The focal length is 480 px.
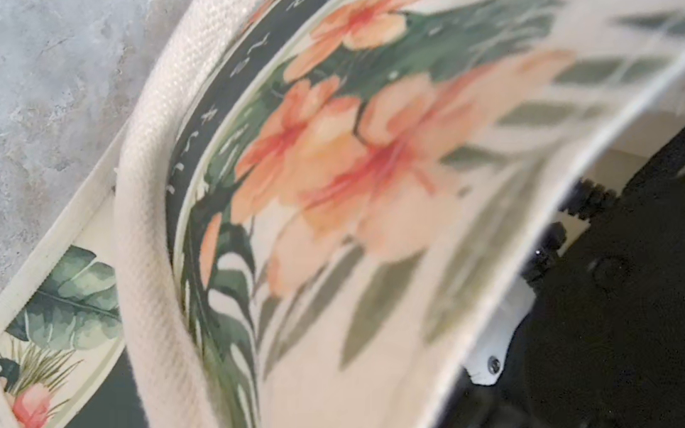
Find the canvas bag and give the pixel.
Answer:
(351, 174)

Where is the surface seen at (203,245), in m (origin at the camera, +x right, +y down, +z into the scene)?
(-0.037, 0.008, 0.121)

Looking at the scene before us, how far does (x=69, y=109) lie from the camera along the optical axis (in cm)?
36.3

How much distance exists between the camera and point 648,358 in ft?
0.28

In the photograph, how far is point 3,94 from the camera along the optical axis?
1.204 feet

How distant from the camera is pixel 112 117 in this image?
1.184 feet

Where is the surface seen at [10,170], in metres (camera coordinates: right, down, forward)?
(-0.256, -0.031, 0.347)

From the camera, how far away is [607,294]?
92 mm

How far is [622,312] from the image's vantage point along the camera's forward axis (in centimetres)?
8.9

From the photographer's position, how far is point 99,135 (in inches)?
14.01

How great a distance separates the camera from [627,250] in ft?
0.30
